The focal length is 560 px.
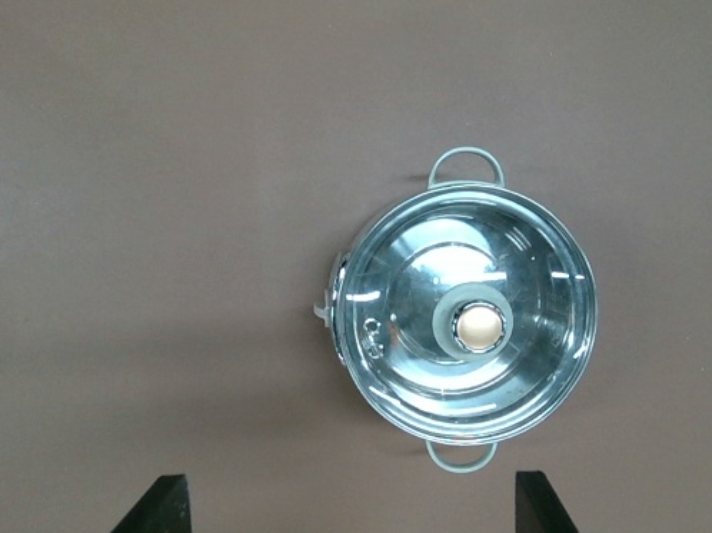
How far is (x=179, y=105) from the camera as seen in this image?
629mm

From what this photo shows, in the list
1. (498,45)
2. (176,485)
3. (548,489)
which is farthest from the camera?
(498,45)

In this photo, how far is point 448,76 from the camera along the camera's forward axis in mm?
624

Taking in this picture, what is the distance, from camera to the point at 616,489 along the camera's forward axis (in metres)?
0.648

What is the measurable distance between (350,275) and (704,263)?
1.415 ft

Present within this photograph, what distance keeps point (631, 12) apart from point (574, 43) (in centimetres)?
7.6

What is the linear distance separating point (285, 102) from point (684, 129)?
46.2cm

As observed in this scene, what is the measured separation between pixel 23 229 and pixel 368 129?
40.1cm

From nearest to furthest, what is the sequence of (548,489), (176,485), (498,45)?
(548,489)
(176,485)
(498,45)

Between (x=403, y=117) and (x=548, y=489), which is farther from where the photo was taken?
(x=403, y=117)

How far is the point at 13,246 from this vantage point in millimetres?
639

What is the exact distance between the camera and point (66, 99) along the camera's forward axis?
629 millimetres

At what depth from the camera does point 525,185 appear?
0.630 metres

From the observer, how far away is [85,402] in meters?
0.648

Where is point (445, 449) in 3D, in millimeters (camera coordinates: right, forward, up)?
(106, 645, -217)

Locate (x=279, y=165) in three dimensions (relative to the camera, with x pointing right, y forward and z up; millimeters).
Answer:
(-85, 631, 114)

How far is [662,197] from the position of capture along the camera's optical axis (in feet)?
2.063

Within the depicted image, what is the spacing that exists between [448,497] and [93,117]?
0.597m

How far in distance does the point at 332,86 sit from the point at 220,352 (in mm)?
327

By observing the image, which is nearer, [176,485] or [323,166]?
[176,485]

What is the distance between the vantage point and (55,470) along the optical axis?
0.652 meters

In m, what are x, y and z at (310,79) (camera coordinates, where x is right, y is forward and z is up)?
(-0.050, 0.626, 0.209)
